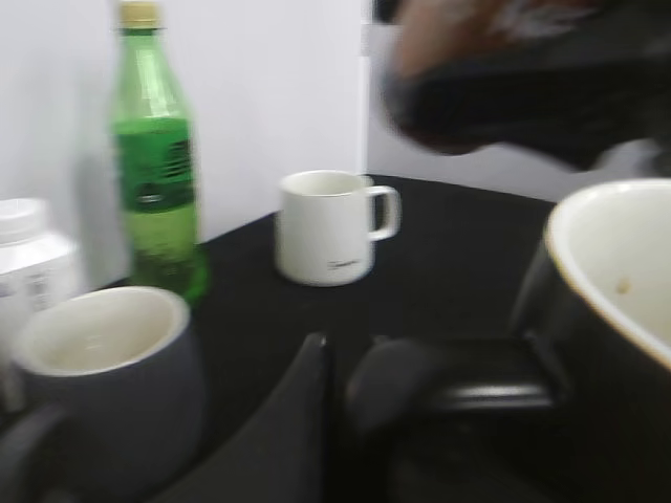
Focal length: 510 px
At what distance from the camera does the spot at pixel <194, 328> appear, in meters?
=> Roughly 0.410 meters.
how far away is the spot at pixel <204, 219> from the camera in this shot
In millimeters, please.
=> Roughly 561 millimeters.
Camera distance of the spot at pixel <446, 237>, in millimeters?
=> Roughly 577 millimeters.
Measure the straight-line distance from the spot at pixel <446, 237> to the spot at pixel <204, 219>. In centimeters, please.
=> Roughly 26.7 centimeters.
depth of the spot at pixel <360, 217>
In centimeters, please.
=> Roughly 46.8 centimeters.
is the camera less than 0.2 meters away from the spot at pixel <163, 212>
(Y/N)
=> N.
